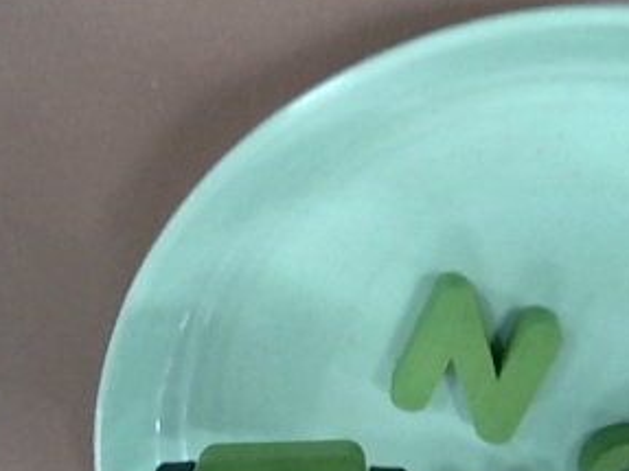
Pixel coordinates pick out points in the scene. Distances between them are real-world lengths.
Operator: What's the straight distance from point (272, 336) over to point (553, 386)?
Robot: Roughly 6.5 cm.
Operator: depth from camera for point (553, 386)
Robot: The camera is 19.3 cm from point (553, 386).
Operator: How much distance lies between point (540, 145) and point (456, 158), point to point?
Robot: 1.7 cm
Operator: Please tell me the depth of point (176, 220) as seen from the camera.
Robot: The camera is 16.4 cm from point (176, 220).
